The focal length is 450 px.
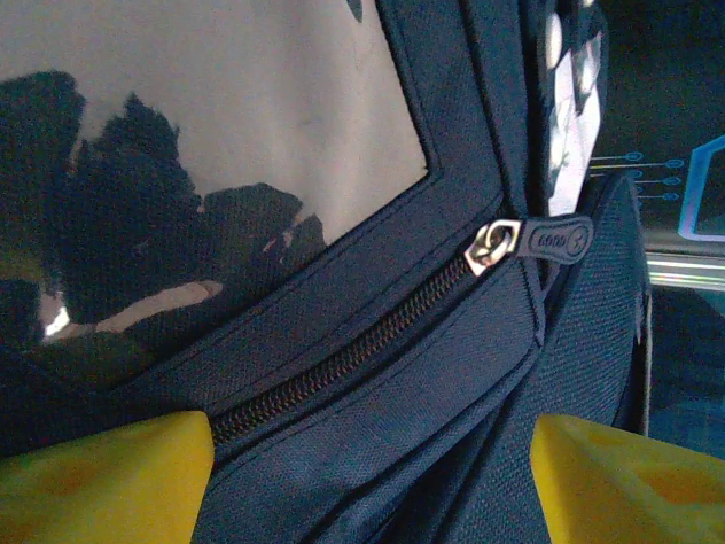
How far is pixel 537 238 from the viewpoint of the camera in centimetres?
13.7

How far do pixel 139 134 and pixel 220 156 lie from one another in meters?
0.015

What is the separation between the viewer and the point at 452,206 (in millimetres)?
122

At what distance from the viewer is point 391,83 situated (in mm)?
105

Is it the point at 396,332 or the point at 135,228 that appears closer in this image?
the point at 135,228

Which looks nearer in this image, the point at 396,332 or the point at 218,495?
the point at 218,495

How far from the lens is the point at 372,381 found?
0.112m

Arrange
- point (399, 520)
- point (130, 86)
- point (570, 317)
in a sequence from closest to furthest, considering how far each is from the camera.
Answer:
point (130, 86) < point (399, 520) < point (570, 317)

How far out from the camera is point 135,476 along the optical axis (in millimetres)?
67

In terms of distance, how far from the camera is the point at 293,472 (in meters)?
0.105

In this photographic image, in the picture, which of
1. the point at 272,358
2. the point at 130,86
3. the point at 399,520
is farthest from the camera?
the point at 399,520

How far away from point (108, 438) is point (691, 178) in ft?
2.051

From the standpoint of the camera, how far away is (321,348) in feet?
0.349

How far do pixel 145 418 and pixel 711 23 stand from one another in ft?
1.490

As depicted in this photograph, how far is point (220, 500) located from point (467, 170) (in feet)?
0.331

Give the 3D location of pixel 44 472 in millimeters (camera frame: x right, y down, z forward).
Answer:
(-48, 30, 66)

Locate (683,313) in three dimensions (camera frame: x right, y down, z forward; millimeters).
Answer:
(494, 64, 680)

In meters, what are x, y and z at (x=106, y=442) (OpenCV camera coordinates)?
(-0.043, 0.029, 0.074)

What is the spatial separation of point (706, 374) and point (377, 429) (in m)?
0.728

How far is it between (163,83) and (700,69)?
0.461 m

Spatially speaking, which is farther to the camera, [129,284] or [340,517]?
[340,517]

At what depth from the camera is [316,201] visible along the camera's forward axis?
0.101m

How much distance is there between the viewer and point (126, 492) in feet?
0.210
